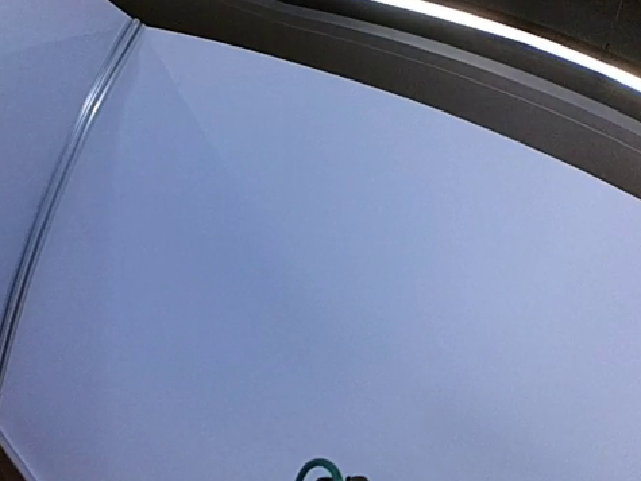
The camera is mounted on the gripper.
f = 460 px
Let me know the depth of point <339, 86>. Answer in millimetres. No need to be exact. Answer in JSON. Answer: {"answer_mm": 628}
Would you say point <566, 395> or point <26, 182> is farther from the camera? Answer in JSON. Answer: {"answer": "point <26, 182>"}
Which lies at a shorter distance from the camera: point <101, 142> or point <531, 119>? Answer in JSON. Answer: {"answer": "point <101, 142>"}
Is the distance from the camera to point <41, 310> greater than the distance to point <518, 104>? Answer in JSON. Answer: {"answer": false}
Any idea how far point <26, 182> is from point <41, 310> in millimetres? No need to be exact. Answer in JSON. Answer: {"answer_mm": 255}
